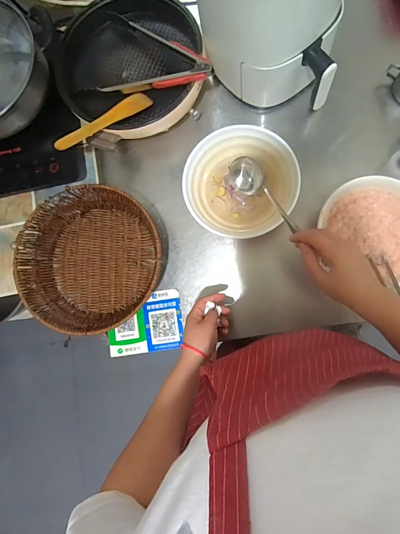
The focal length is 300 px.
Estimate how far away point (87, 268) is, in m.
0.576
